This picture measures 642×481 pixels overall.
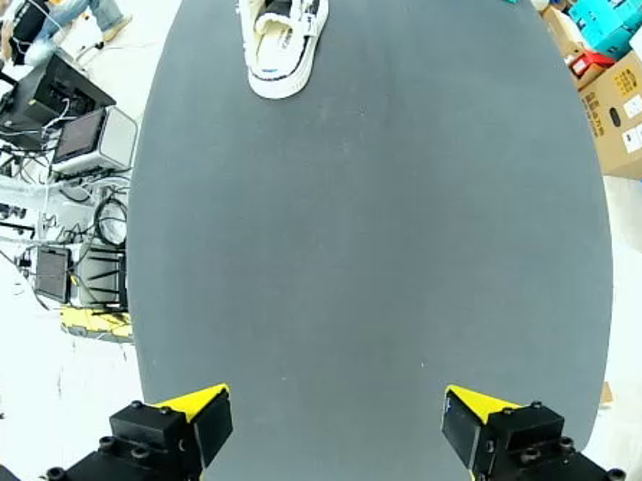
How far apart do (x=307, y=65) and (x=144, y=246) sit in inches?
12.11

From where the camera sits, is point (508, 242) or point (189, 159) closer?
point (508, 242)

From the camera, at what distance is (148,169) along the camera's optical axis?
14.05 inches

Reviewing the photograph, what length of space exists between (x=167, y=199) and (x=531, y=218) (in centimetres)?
46.4

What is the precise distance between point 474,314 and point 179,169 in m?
0.403

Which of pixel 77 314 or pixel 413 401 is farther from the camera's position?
pixel 77 314

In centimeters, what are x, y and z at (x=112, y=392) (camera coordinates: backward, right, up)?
(-108.4, -103.5, -70.1)

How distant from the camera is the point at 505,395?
0.293 m

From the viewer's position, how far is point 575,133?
0.333 metres

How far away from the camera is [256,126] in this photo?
354mm

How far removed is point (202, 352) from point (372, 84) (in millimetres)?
393

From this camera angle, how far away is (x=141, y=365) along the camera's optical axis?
0.324 metres

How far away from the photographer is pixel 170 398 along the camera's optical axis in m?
0.316

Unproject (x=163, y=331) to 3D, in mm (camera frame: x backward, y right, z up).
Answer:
(-328, -198, -108)

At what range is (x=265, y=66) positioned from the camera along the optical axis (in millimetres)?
314

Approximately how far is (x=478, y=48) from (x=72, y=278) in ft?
4.165

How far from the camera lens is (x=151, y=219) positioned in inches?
13.66

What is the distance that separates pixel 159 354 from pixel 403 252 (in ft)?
1.062

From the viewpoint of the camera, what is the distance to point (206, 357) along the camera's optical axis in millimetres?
321

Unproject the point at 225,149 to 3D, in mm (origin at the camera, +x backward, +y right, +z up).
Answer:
(-352, -118, 115)

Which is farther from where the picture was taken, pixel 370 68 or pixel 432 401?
pixel 370 68
